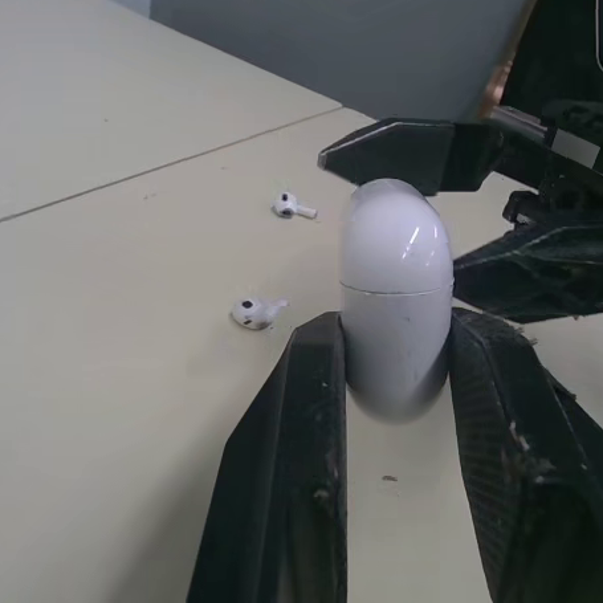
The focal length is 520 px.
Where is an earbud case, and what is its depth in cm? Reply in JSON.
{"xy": [392, 314], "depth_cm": 8.3}
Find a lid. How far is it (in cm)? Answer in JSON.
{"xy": [392, 231], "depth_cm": 8.5}
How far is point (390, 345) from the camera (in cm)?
8.4
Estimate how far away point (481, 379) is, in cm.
7.2
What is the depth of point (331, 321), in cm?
8.9
